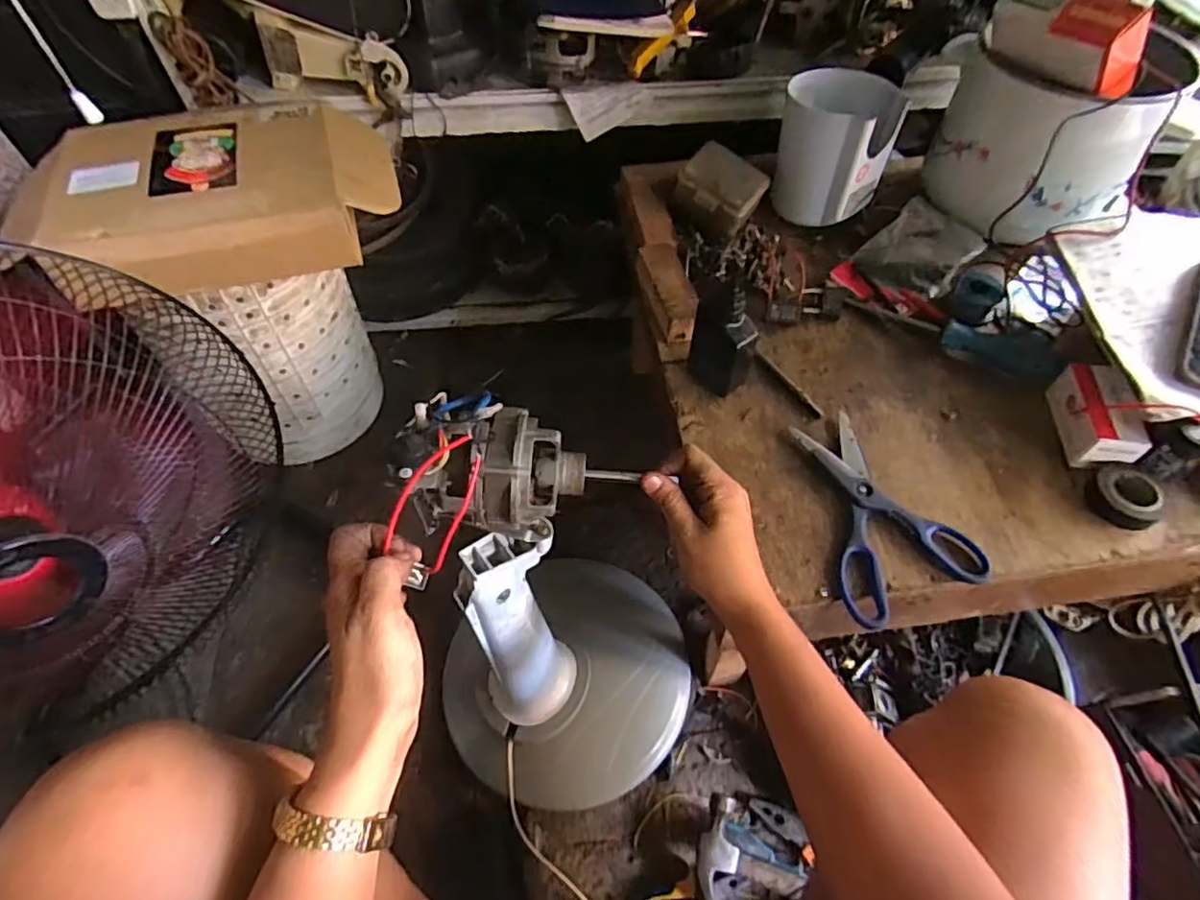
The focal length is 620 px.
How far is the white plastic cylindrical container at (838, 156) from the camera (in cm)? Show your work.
Edges: (836, 66), (836, 224)
Real size across the view ≈ 18.2 cm
Size in the image = 224 − 66 = 158 px
Distance from the camera = focal length × real size ÷ size in the image = 620 × 18.2 ÷ 158 = 71.4 cm
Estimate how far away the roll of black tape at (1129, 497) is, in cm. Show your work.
Edges: (1084, 495), (1164, 495)
Real size across the view ≈ 6.9 cm
Size in the image = 1164 − 1084 = 80 px
Distance from the camera = focal length × real size ÷ size in the image = 620 × 6.9 ÷ 80 = 53.5 cm
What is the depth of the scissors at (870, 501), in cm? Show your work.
Edges: (791, 427), (884, 628)
Real size across the view ≈ 19.3 cm
Size in the image = √((884 − 791)² + (628 − 427)²) = 221 px
Distance from the camera = focal length × real size ÷ size in the image = 620 × 19.3 ÷ 221 = 54.1 cm
